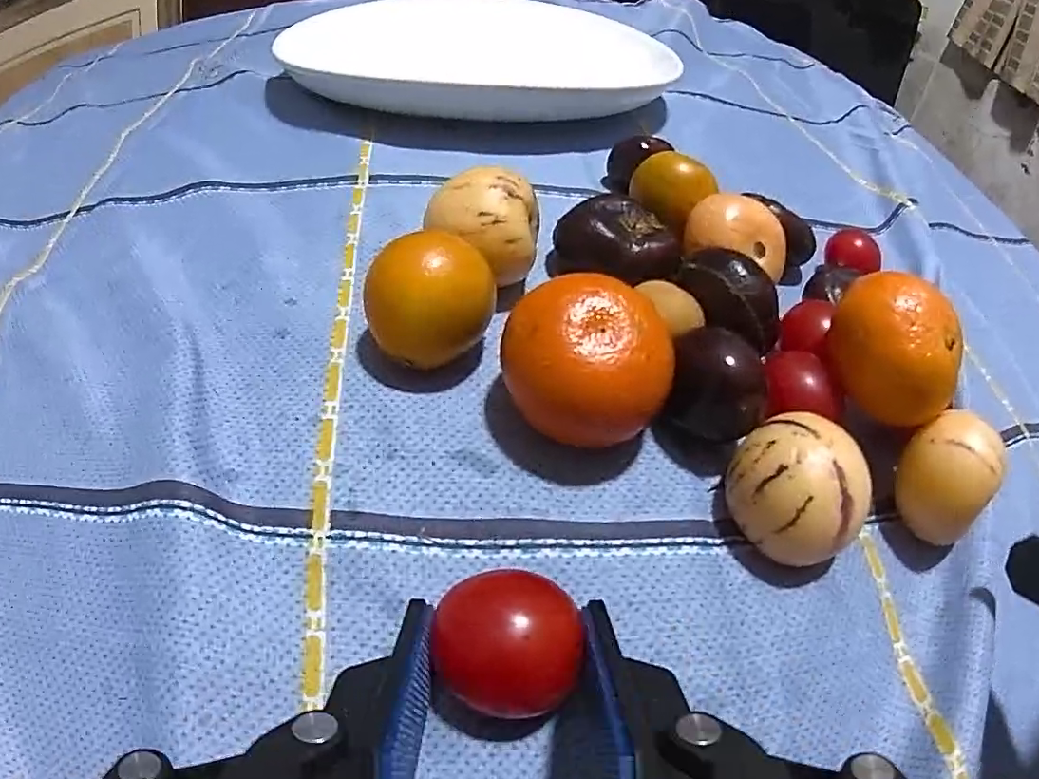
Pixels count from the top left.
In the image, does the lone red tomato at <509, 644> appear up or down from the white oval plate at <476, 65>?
down

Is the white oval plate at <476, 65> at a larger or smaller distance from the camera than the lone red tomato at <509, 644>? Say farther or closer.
farther

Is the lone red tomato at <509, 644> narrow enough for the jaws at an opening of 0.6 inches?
no

